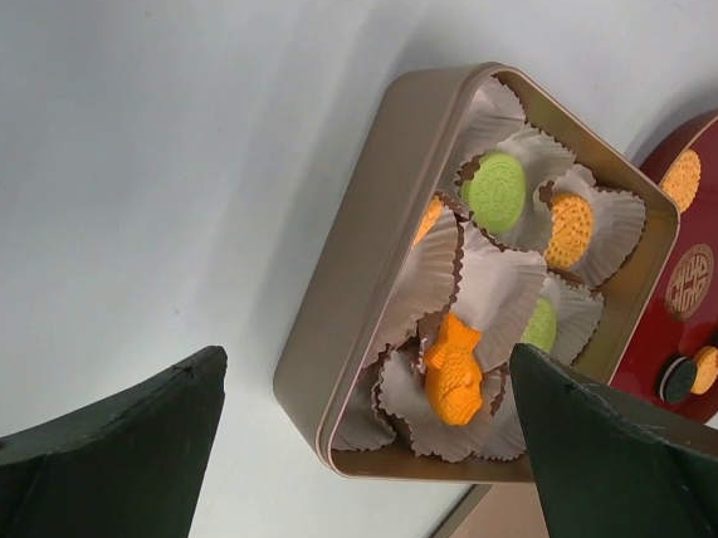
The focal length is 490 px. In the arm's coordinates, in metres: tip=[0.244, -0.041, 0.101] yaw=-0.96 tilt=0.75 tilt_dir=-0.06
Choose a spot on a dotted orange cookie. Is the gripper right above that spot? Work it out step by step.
Dotted orange cookie: pixel (708, 356)
Spot straight below the gripper: (267, 281)
Offset right in the picture ≈ 0.416 m
Offset up in the picture ≈ -0.135 m
Picture right, in the arm's axes = (cos(yaw), sin(yaw)) = (cos(-0.96), sin(-0.96)) = (0.574, -0.819)
Picture up, in the arm's axes = (-sin(yaw), cos(yaw)) = (0.819, 0.574)
Move = offset right × picture right + offset up × picture up = 0.416 × (0.574, -0.819) + (-0.135) × (0.819, 0.574) = (0.128, -0.418) m
New position = tip + move = (0.244, -0.041) + (0.128, -0.418) = (0.372, -0.459) m
Distance to move = √(0.128² + (-0.418)²) = 0.437 m
Lined up (within 0.02 m)? 0.437 ≥ 0.02, so no
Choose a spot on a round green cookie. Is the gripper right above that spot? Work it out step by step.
Round green cookie: pixel (492, 192)
Spot straight below the gripper: (267, 281)
Offset right in the picture ≈ 0.124 m
Offset up in the picture ≈ 0.033 m
Picture right, in the arm's axes = (cos(yaw), sin(yaw)) = (cos(-0.96), sin(-0.96)) = (0.574, -0.819)
Picture up, in the arm's axes = (-sin(yaw), cos(yaw)) = (0.819, 0.574)
Move = offset right × picture right + offset up × picture up = 0.124 × (0.574, -0.819) + 0.033 × (0.819, 0.574) = (0.098, -0.083) m
New position = tip + move = (0.244, -0.041) + (0.098, -0.083) = (0.342, -0.124) m
Distance to move = √(0.098² + (-0.083)²) = 0.128 m
Lined up (within 0.02 m)? 0.128 ≥ 0.02, so no
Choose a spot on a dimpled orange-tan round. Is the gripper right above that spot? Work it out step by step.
Dimpled orange-tan round: pixel (574, 218)
Spot straight below the gripper: (267, 281)
Offset right in the picture ≈ 0.190 m
Offset up in the picture ≈ 0.015 m
Picture right, in the arm's axes = (cos(yaw), sin(yaw)) = (cos(-0.96), sin(-0.96)) = (0.574, -0.819)
Picture up, in the arm's axes = (-sin(yaw), cos(yaw)) = (0.819, 0.574)
Move = offset right × picture right + offset up × picture up = 0.190 × (0.574, -0.819) + 0.015 × (0.819, 0.574) = (0.121, -0.147) m
New position = tip + move = (0.244, -0.041) + (0.121, -0.147) = (0.365, -0.188) m
Distance to move = √(0.121² + (-0.147)²) = 0.190 m
Lined up (within 0.02 m)? 0.190 ≥ 0.02, so no
